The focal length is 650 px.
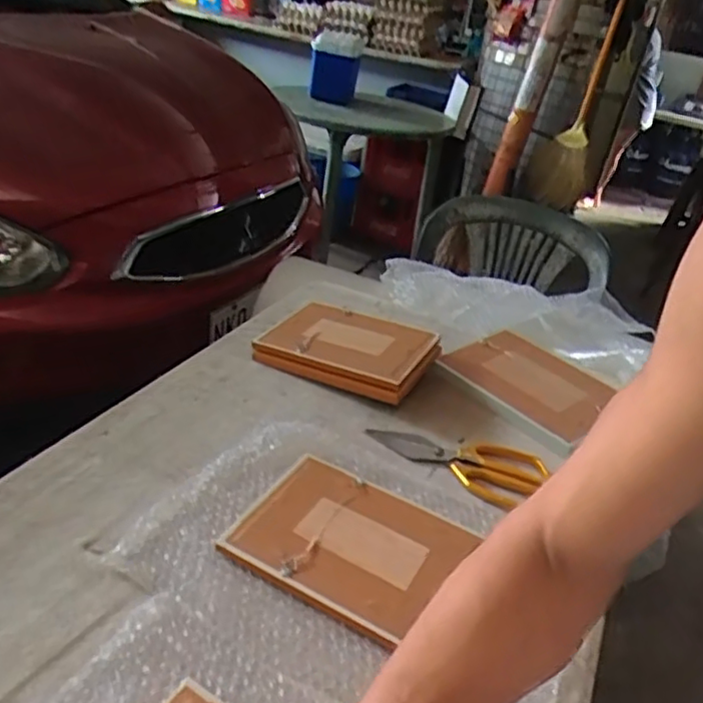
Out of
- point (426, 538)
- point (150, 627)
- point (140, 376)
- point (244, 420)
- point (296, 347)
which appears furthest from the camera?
point (140, 376)

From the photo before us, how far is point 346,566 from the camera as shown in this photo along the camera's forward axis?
62.4 cm

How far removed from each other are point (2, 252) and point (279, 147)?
4.203 ft

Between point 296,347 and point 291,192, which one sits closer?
point 296,347

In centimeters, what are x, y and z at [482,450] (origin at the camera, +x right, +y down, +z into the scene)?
(16.5, 12.5, 81.8)

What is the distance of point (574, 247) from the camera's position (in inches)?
62.19

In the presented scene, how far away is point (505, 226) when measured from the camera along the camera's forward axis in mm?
1644

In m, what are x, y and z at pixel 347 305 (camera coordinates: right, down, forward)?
(-0.006, -0.077, 1.099)

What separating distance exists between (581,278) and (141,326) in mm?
1021

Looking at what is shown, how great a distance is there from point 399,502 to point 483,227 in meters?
1.091

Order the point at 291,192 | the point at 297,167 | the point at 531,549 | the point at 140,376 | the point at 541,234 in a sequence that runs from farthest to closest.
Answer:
the point at 297,167, the point at 291,192, the point at 541,234, the point at 140,376, the point at 531,549

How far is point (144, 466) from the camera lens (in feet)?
2.384

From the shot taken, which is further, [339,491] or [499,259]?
[499,259]

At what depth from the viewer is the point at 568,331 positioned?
1.284m

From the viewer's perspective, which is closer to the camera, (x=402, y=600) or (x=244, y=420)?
(x=402, y=600)

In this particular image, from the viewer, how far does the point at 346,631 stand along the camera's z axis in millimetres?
576

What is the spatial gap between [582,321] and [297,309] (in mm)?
601

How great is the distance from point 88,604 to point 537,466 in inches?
20.99

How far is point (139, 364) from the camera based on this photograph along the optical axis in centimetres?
138.3

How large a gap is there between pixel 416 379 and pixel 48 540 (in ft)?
1.646

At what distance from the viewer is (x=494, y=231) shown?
1.647 meters

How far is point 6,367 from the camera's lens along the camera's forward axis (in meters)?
1.158

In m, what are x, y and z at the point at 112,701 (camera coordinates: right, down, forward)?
(-0.184, 0.270, 0.498)
